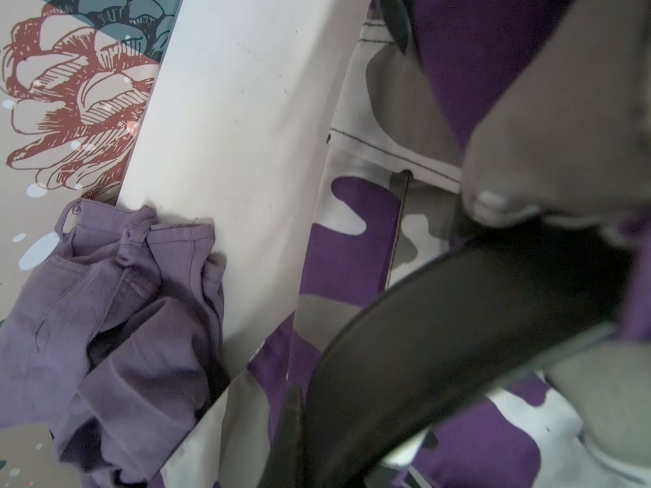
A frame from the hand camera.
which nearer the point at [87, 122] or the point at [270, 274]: The point at [270, 274].
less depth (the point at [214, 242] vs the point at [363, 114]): The point at [363, 114].
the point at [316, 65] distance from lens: 20.9 cm.
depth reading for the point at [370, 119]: 14.7 cm.
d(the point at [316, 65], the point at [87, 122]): 29.4 cm.
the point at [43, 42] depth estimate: 24.7 cm.
